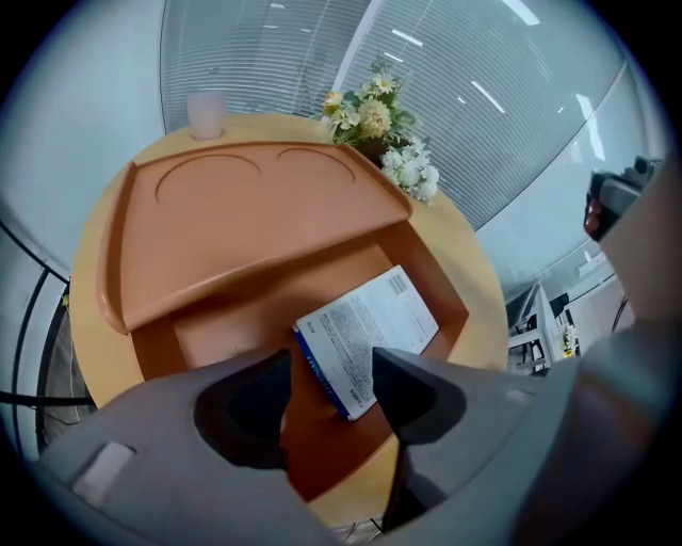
Going straight from the orange container at <245, 213> to the small package at <369, 333> covers 13.2 cm.
Between the orange container at <245, 213> and the small package at <369, 333>, the lens is nearest to the orange container.
The estimated depth of the spot at pixel <340, 199> from the camera is 13.5 cm.
Comparing how far the spot at pixel <451, 292> and the spot at pixel <317, 396> are from the camera, the nearer is the spot at pixel <317, 396>.
Out of the spot at pixel <262, 162> and the spot at pixel <399, 263>, closest to the camera is the spot at pixel <262, 162>.
Out of the spot at pixel <330, 190> and the spot at pixel <324, 151>, the one further from the camera is the spot at pixel <324, 151>.
From the spot at pixel <262, 162> to the spot at pixel <324, 151> it is 8.8 cm.
The segment joining the spot at pixel <399, 263> and the spot at pixel <330, 190> has a length of 12.3 cm.
